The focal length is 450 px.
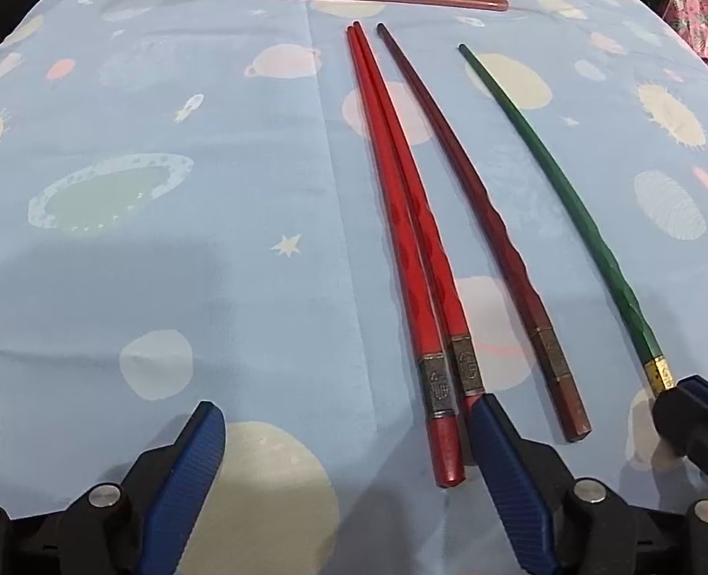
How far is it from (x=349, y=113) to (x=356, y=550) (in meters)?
0.173

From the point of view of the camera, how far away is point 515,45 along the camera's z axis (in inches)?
9.68

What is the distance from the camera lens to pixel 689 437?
0.368ft

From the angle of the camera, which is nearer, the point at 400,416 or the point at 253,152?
the point at 400,416

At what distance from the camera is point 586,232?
169mm

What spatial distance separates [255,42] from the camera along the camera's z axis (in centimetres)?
21.9

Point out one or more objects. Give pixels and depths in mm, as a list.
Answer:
- green chopstick (582, 218): 172 mm
- dark red chopstick (486, 228): 163 mm
- blue planet-print tablecloth (88, 266): 141 mm

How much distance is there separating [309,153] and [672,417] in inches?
6.81

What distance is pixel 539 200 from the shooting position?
176 mm

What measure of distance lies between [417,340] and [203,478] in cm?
7.5

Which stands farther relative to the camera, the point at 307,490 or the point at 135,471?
the point at 307,490

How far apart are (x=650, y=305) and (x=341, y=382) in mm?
131

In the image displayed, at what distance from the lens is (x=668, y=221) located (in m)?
0.182

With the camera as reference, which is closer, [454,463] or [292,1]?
[454,463]

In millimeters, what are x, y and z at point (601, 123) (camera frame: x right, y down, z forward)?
(142, -93, 214)

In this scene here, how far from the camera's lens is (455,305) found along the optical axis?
0.143 meters

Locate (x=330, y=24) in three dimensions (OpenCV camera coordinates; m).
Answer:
(-0.013, -0.159, 0.235)

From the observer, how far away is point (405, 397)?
0.427 ft
